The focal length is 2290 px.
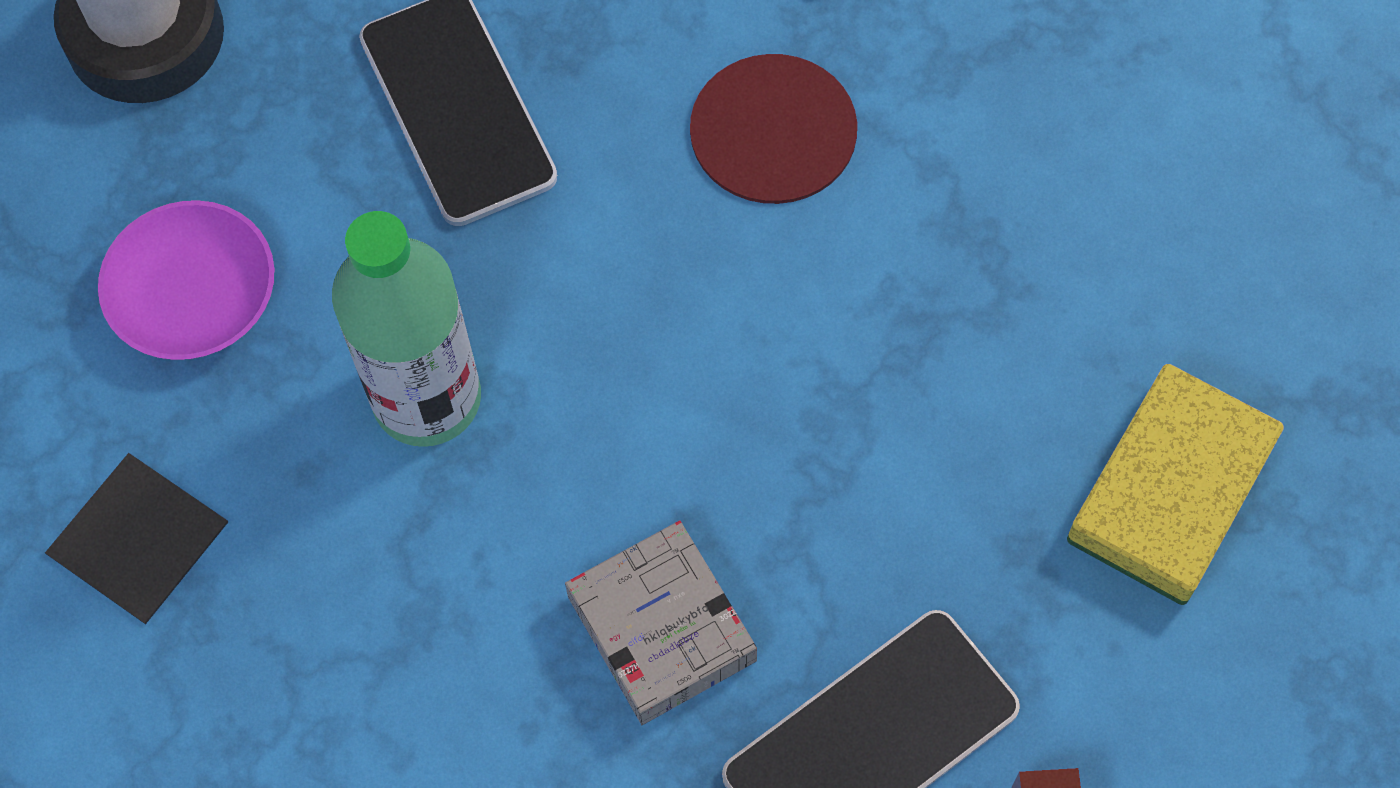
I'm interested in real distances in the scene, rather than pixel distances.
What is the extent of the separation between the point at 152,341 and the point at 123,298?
33mm

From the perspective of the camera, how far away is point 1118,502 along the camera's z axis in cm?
122.7

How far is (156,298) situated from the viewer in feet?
4.291

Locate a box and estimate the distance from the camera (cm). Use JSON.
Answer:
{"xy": [661, 622], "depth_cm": 120.5}

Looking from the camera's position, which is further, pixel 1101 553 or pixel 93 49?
pixel 93 49

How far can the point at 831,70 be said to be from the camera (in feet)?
4.478

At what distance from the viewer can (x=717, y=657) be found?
1197mm

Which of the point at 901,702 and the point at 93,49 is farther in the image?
the point at 93,49

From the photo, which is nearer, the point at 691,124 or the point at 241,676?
the point at 241,676

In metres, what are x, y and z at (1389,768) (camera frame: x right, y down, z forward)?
(0.361, 0.196, 1.197)

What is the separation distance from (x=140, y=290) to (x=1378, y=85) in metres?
0.735

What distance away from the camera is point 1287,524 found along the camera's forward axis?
1.250 metres

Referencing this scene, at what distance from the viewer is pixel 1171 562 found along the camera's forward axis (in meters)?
1.214

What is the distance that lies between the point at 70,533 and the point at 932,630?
0.473 m

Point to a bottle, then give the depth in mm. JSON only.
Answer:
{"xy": [405, 332], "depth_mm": 1144}

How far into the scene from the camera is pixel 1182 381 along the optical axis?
1254 mm

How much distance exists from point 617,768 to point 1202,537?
0.334 m

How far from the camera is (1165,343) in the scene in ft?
4.242

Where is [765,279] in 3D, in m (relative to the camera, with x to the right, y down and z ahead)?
(0.038, -0.066, 1.312)
